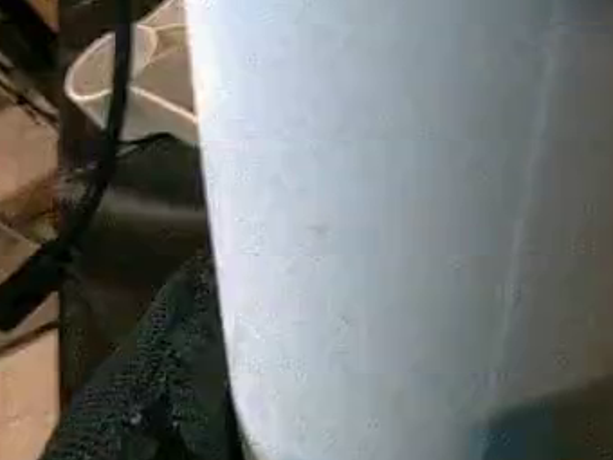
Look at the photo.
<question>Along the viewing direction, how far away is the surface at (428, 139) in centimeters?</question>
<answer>4.6 cm.</answer>
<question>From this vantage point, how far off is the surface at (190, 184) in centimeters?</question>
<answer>38.1 cm.</answer>
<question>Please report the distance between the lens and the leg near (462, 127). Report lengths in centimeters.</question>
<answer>4.5 cm.</answer>
